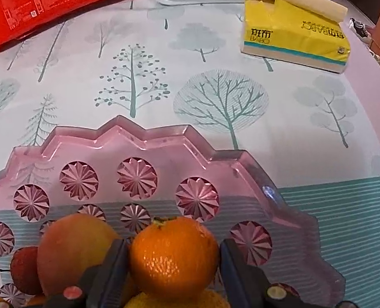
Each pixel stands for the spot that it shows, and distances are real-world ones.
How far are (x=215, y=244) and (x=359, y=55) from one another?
1.248ft

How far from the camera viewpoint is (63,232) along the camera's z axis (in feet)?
0.418

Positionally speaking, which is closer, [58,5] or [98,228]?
[98,228]

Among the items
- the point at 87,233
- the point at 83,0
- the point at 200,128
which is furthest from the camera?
the point at 83,0

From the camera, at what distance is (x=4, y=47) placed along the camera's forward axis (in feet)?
1.191

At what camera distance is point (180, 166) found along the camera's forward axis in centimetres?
15.6

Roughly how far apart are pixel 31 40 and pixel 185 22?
285 millimetres

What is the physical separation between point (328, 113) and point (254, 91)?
0.086 metres

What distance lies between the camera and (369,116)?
245 mm

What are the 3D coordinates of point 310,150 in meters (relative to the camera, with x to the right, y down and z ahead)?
(0.117, -0.006, 0.223)

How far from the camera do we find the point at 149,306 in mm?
107

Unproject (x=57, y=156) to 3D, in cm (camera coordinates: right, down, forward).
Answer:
(-9.2, 0.0, 15.7)

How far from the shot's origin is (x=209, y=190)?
0.152 metres

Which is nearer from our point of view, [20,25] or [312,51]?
[312,51]

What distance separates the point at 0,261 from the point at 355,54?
19.57 inches

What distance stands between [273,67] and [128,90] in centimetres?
17.4

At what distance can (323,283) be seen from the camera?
0.104 metres

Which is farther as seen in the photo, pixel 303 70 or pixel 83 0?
pixel 83 0

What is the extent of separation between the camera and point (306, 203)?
0.196 m

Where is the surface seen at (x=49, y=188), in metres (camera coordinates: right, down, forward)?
(-0.102, 0.023, 0.161)

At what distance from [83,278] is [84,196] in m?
0.096

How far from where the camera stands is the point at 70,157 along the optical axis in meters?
0.159

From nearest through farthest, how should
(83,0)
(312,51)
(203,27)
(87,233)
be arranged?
(87,233), (312,51), (203,27), (83,0)
